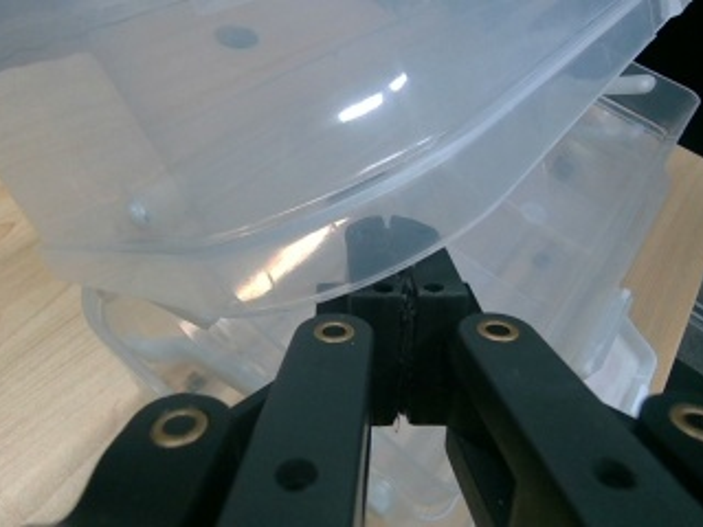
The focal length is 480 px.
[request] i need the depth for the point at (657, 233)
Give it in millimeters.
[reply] 430 mm.
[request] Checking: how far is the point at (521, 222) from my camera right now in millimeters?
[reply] 399 mm.
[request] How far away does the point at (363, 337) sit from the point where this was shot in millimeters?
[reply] 77 mm.
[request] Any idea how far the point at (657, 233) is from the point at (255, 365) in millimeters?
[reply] 377 mm.
